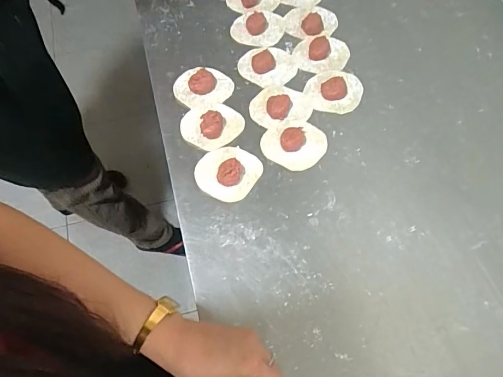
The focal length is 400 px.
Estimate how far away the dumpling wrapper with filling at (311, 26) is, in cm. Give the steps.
Edges: (284, 26), (337, 18)
Physical span ≈ 8.7 cm
Apparent span = sqrt((337 - 284)^2 + (26 - 18)^2) = 54 px
Depth = focal length * physical span / apparent span = 400 * 8.7 / 54 = 64.4 cm
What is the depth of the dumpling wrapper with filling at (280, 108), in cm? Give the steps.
Edges: (249, 113), (309, 101)
Physical span ≈ 9.0 cm
Apparent span = sqrt((309 - 249)^2 + (113 - 101)^2) = 61 px
Depth = focal length * physical span / apparent span = 400 * 9.0 / 61 = 59.0 cm
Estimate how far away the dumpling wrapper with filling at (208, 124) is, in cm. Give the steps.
Edges: (179, 127), (244, 127)
Physical span ≈ 9.1 cm
Apparent span = 244 - 179 = 65 px
Depth = focal length * physical span / apparent span = 400 * 9.1 / 65 = 56.0 cm
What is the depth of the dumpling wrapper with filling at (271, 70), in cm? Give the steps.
Edges: (237, 71), (296, 64)
Physical span ≈ 9.1 cm
Apparent span = sqrt((296 - 237)^2 + (71 - 64)^2) = 59 px
Depth = focal length * physical span / apparent span = 400 * 9.1 / 59 = 61.7 cm
